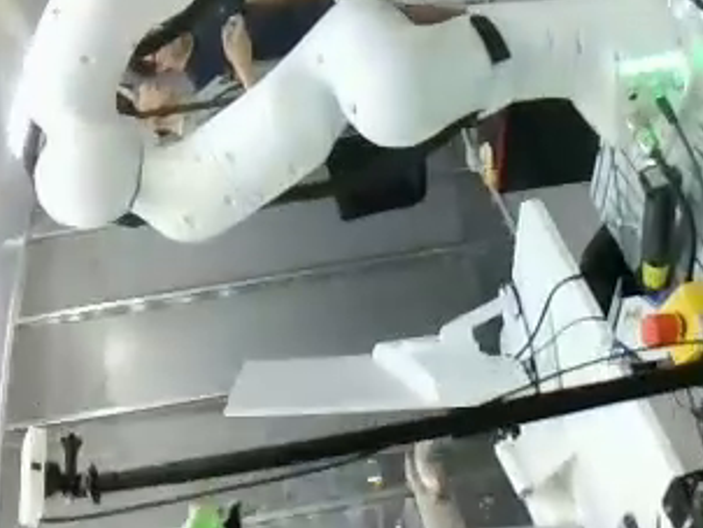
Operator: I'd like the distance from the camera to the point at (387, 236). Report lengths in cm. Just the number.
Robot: 438.6
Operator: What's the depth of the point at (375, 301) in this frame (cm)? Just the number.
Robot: 415.0
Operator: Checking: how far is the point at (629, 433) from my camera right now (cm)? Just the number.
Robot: 95.4
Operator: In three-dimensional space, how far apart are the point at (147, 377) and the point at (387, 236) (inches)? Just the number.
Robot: 56.8
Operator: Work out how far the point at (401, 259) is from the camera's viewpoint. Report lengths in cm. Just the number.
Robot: 433.5
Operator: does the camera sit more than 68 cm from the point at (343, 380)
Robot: yes
